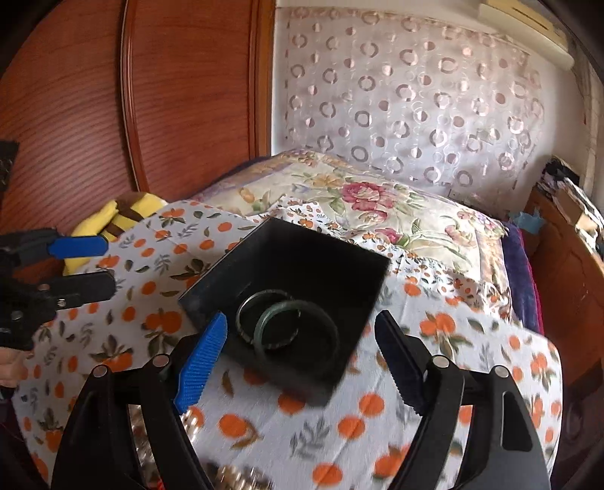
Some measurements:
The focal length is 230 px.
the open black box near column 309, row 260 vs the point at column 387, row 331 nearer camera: the point at column 387, row 331
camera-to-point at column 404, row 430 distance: 12.8cm
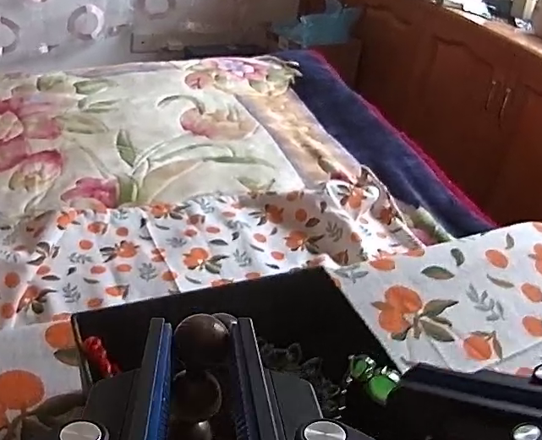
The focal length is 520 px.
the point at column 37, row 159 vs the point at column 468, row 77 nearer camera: the point at column 37, row 159
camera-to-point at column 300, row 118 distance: 118.4cm
